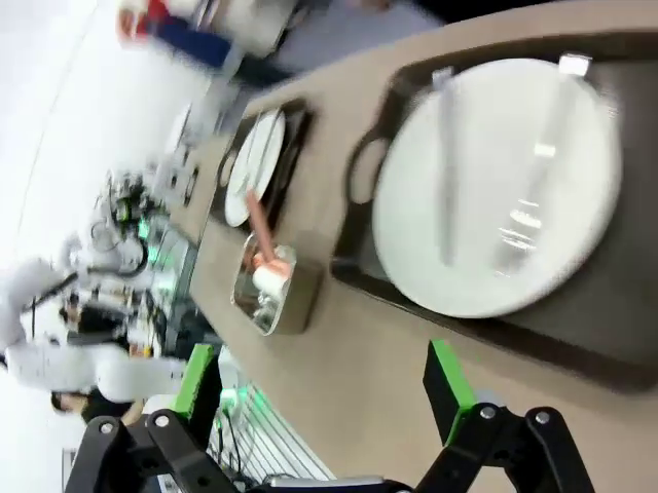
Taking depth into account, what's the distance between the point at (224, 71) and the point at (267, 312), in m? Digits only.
2.595
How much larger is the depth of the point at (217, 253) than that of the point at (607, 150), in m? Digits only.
0.699
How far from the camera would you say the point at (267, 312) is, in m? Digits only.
0.605
